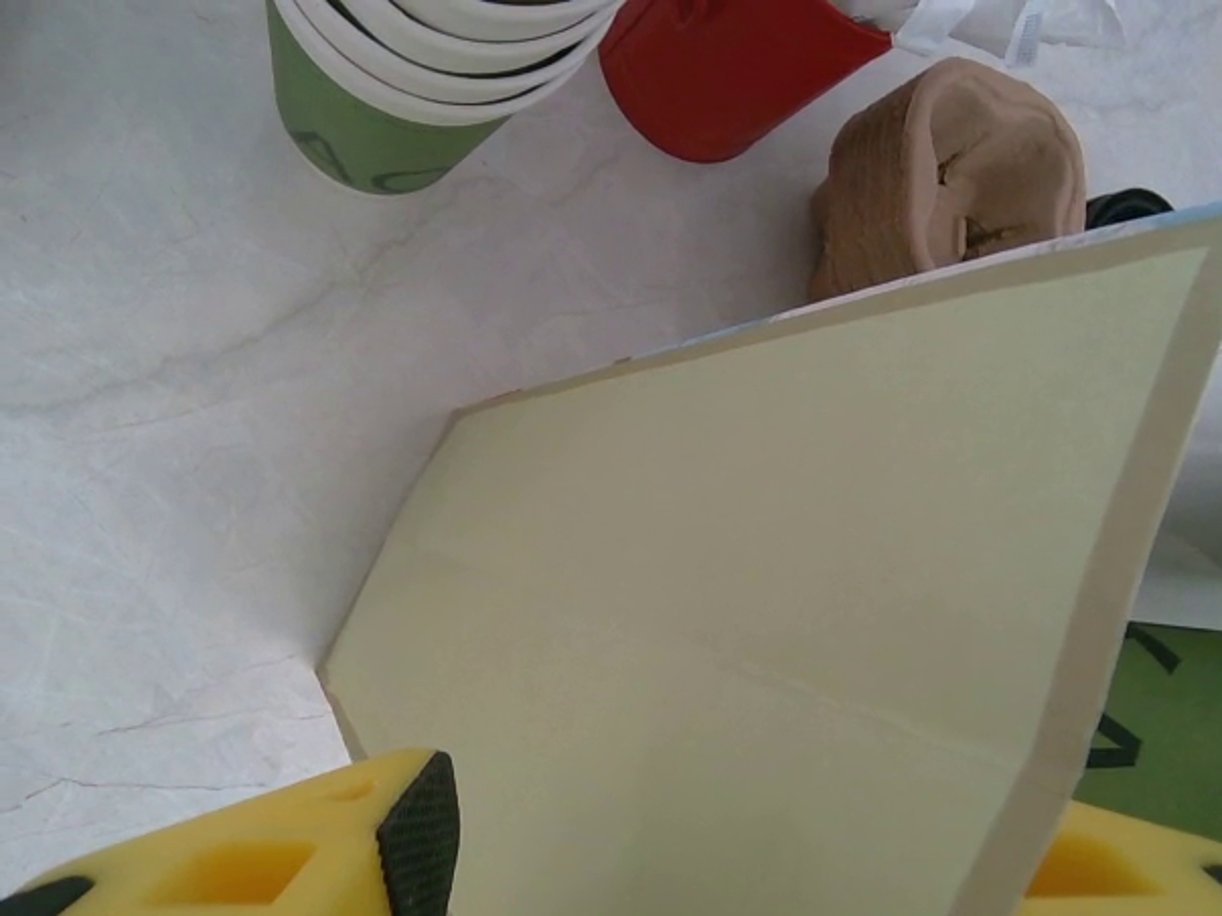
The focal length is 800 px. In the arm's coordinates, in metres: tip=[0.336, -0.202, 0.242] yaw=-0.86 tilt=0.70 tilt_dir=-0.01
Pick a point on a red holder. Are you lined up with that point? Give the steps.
Red holder: pixel (732, 69)
Spot straight below the gripper: (643, 790)
Gap right in the image ≈ 0.120 m
Gap up in the image ≈ 0.196 m
Image right, in the arm's axes = (cos(yaw), sin(yaw)) = (cos(-0.86), sin(-0.86)) = (0.652, -0.758)
Image up, in the arm's axes = (-sin(yaw), cos(yaw)) = (0.758, 0.652)
Move = gap right × image right + gap up × image up = 0.120 × (0.652, -0.758) + 0.196 × (0.758, 0.652) = (0.227, 0.037) m
New position = tip + move = (0.336, -0.202) + (0.227, 0.037) = (0.563, -0.165) m
Distance to move = √(0.227² + 0.037²) = 0.230 m
Lined up (within 0.02 m)? 0.230 ≥ 0.02, so no
